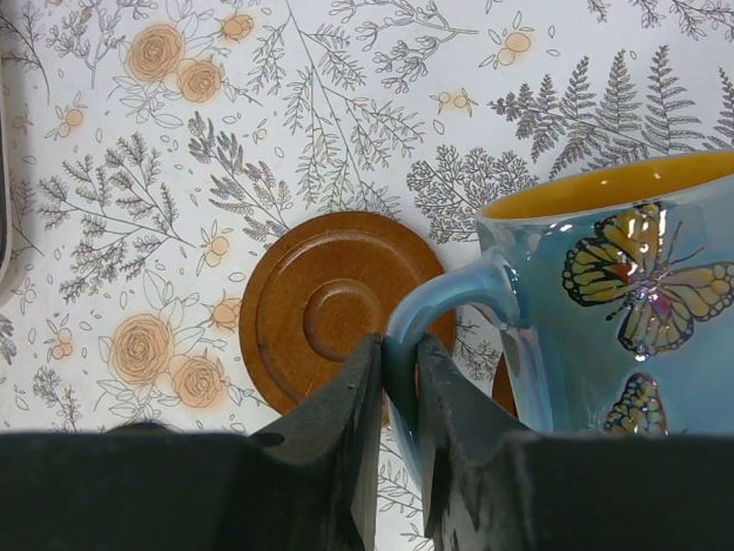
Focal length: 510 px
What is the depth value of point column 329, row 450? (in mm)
68 mm
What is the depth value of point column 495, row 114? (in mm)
259 mm
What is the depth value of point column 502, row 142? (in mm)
255 mm
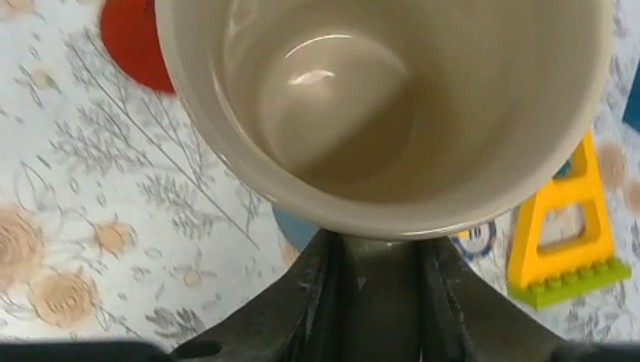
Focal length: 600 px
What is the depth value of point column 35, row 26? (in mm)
327 mm
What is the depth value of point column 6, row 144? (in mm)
320 mm
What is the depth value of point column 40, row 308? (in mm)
322 mm
